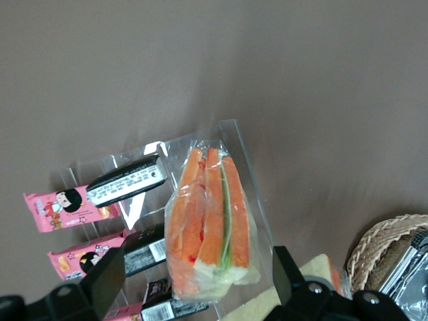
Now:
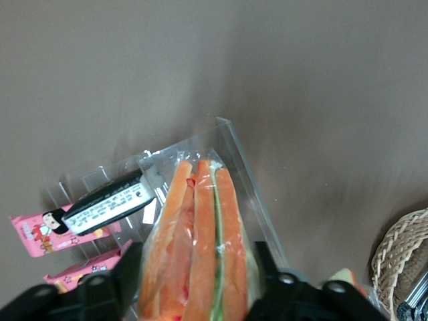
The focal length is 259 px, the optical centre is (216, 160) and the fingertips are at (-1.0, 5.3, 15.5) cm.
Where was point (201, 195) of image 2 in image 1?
[211, 174]
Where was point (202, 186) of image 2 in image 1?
[212, 168]
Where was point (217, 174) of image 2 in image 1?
[223, 160]
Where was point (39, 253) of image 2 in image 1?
[48, 228]
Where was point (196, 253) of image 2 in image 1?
[209, 209]
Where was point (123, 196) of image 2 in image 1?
[140, 175]
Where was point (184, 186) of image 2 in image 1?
[196, 167]
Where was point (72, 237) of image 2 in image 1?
[81, 216]
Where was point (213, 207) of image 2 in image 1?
[221, 183]
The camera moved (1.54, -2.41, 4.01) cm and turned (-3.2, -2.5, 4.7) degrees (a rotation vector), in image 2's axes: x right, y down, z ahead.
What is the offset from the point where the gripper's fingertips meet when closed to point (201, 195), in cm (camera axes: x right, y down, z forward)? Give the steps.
Match in image 1: (211, 174)
Lens distortion: small
Corrected for the turn = (211, 174) rotated by (3.2, 2.5, -4.7) degrees = (223, 159)
Disparity in y = 159 - 195 = -36 px
Pixels from centre = 159 - 160 = -1 px
Depth = (focal length * move down - pixels from centre * move ahead) / disparity = (259 * (-2.41) - (-1) * 4.01) / (-36) = (-624.19 - (-4.01)) / (-36) = -620.18 / (-36) = 17.2 cm
Right of the camera = (x - centre x) * depth / focal length = (201 - 216) * 17.2 / 259 = -1.0 cm
Down from the camera = (y - centre y) * depth / focal length = (195 - 160) * 17.2 / 259 = 2.3 cm
Offset = (right, down, depth) - fingertips = (-1.0, 2.3, 17.2) - (-1.0, 5.3, 15.5) = (0.0, -3.0, 1.7) cm
Would closing now pinch that exact spot? no
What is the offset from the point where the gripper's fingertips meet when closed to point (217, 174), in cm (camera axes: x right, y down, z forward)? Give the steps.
Match in image 1: (223, 160)
Lens distortion: small
Corrected for the turn = (223, 160) rotated by (3.2, 2.5, -4.7) degrees = (234, 144)
Disparity in y = 144 - 174 = -30 px
Pixels from centre = 144 - 160 = -16 px
Depth = (focal length * move down - pixels from centre * move ahead) / disparity = (259 * (-2.41) - (-16) * 4.01) / (-30) = (-624.19 - (-64.16)) / (-30) = -560.03 / (-30) = 18.7 cm
Right of the camera = (x - centre x) * depth / focal length = (217 - 216) * 18.7 / 259 = 0.1 cm
Down from the camera = (y - centre y) * depth / focal length = (174 - 160) * 18.7 / 259 = 1.0 cm
Offset = (right, down, depth) - fingertips = (0.1, 1.0, 18.7) - (-1.0, 5.3, 15.5) = (1.1, -4.3, 3.2) cm
Would closing now pinch that exact spot? no
